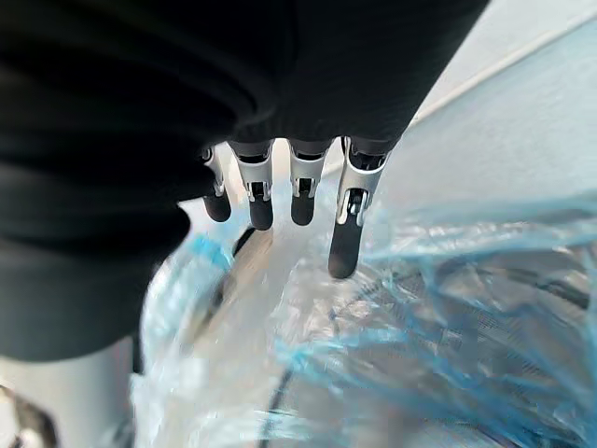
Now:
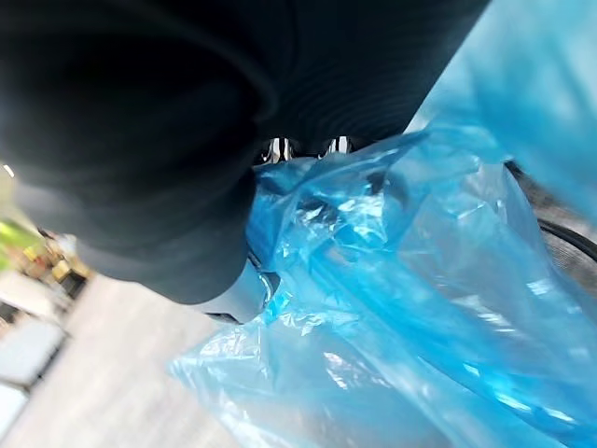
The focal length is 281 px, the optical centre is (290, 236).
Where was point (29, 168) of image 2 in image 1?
moved
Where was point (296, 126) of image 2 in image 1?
on the gripper
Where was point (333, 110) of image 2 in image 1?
on the gripper
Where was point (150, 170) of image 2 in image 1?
on the gripper
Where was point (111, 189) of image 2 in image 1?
on the gripper
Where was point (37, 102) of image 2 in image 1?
on the gripper
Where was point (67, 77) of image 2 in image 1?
on the gripper
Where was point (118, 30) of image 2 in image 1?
on the gripper
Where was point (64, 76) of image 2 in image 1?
on the gripper
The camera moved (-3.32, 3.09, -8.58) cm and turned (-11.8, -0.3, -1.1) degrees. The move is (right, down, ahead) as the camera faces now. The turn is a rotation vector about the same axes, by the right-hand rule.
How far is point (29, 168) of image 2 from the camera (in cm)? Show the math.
Match in image 1: it moved, so can't triangulate
Depth by eye: about 5.2 cm
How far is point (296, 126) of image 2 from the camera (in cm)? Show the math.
Match in image 1: it moves with the camera, so can't triangulate
Depth by eye: about 8.1 cm
